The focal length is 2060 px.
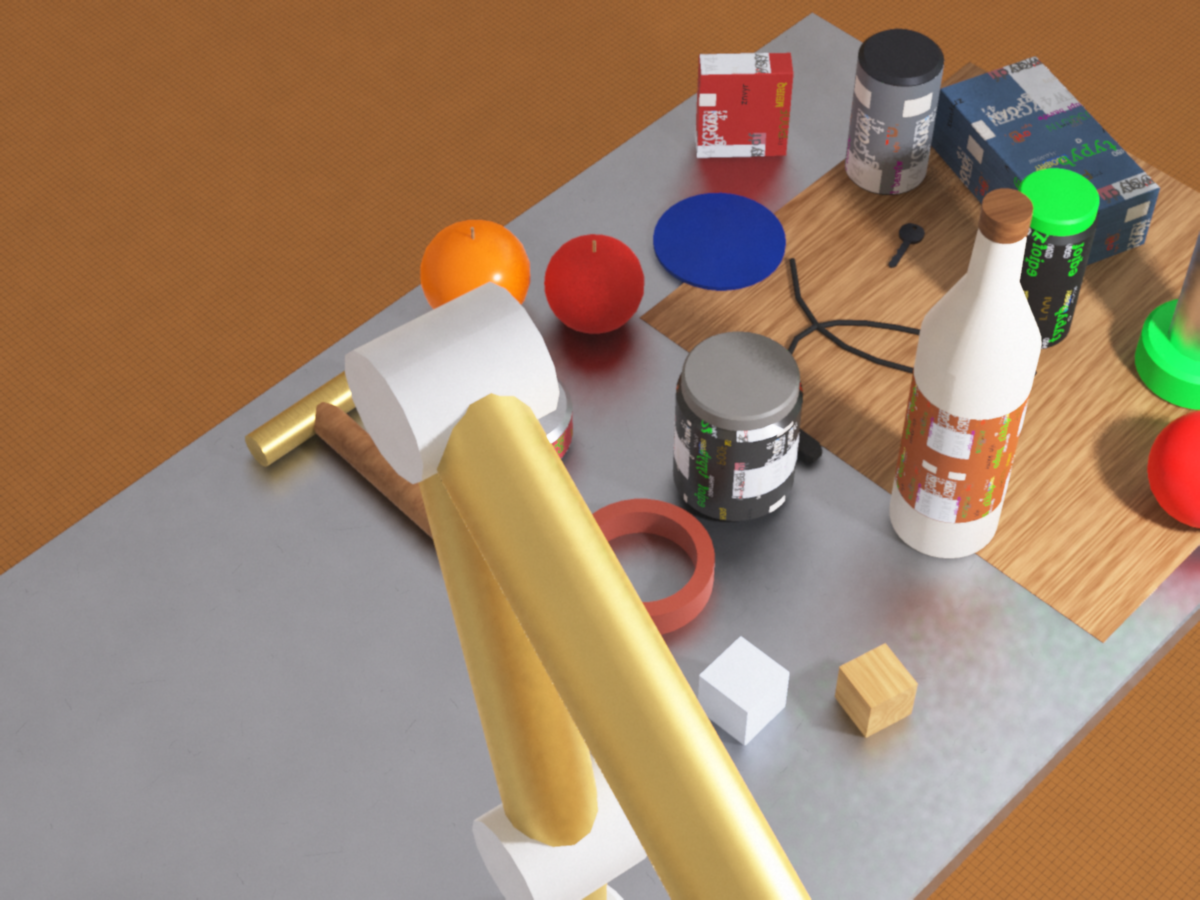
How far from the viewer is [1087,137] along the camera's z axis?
5.267 feet

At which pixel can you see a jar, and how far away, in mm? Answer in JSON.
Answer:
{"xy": [737, 426], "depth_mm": 1367}

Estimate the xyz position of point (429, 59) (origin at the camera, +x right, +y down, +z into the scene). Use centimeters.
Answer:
(-25.3, -58.1, 306.3)

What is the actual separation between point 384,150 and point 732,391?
1.66 metres

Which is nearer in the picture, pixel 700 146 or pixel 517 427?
pixel 517 427

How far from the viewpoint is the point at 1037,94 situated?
1637 millimetres

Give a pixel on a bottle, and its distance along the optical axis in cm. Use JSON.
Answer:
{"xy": [968, 393], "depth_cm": 129.3}

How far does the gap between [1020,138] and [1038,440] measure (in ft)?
0.86

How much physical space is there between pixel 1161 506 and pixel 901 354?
22.7 cm

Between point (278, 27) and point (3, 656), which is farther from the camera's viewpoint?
point (278, 27)

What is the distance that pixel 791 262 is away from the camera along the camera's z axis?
5.251 ft

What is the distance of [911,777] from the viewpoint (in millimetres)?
1319

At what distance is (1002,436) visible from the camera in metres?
1.33

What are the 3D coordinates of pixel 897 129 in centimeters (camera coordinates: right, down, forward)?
(23.0, -24.8, 159.4)

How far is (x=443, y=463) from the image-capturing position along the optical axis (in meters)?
0.90

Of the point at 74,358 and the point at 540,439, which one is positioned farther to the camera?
the point at 74,358

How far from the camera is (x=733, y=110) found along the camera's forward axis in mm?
1644

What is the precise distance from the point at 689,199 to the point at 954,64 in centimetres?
152.4

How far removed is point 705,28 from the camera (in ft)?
10.19
